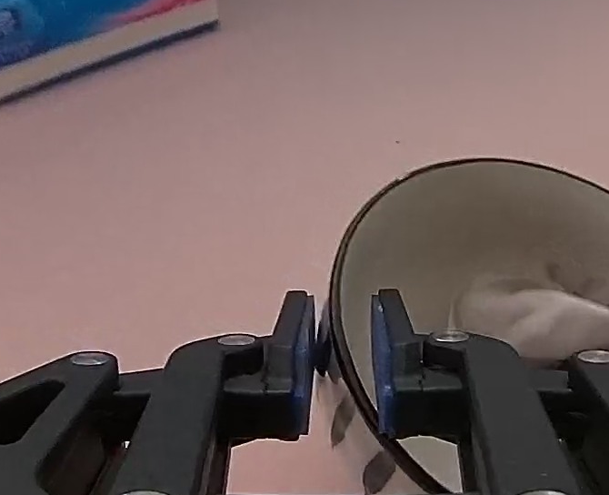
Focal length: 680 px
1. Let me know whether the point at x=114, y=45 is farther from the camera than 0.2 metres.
yes
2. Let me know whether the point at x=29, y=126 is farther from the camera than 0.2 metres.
yes
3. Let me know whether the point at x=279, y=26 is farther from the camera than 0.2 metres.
yes
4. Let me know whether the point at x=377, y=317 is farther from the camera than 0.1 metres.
yes
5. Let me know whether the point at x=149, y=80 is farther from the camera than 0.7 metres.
no
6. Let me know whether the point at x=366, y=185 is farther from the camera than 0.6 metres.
no
